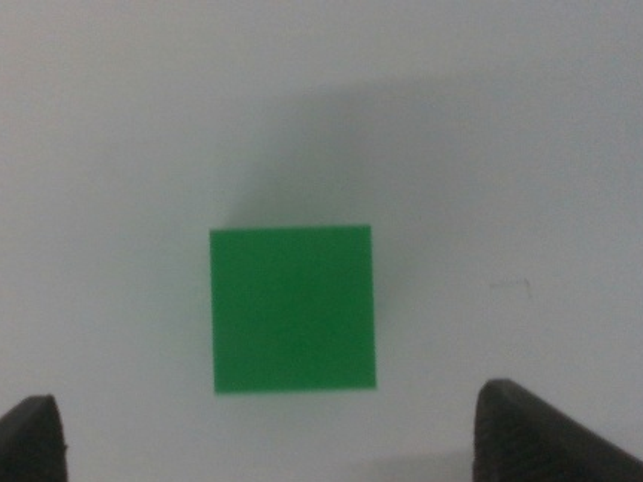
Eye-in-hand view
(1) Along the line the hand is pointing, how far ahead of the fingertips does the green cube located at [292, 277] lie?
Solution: 8.9cm
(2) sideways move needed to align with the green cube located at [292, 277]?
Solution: right 0.8cm
